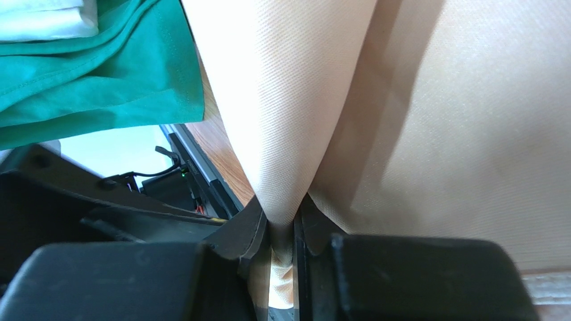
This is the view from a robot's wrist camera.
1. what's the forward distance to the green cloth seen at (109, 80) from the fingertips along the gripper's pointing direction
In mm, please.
Approximately 99 mm.
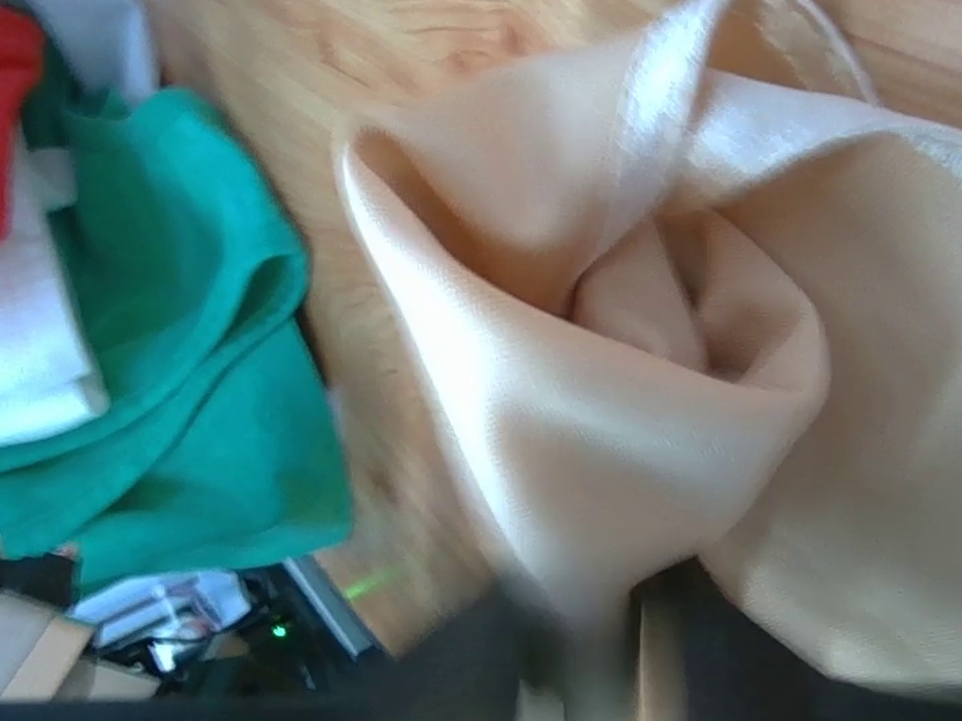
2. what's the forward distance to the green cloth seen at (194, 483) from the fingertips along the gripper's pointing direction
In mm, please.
Approximately 93 mm.
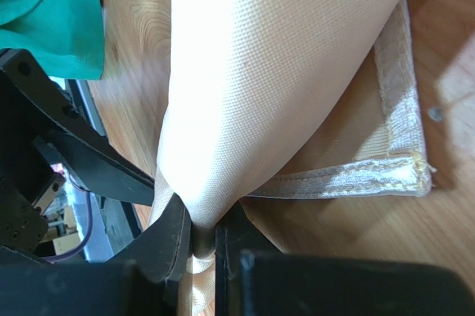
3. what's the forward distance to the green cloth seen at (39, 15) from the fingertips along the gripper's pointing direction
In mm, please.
Approximately 180 mm.
